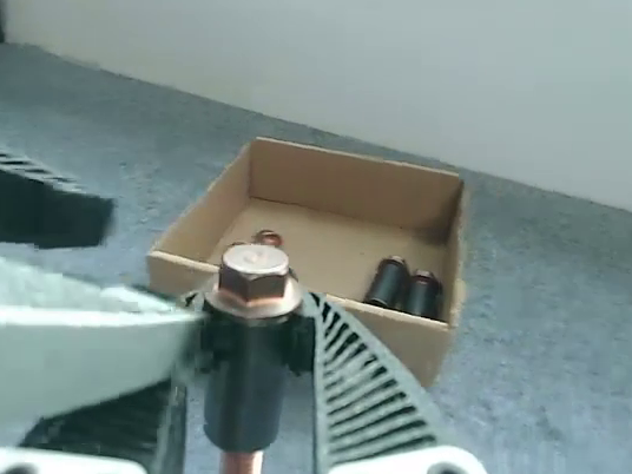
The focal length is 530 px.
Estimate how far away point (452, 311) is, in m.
0.253
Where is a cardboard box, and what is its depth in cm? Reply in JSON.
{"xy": [344, 210], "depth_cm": 39.0}
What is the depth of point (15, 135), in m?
0.506
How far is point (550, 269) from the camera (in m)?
0.363
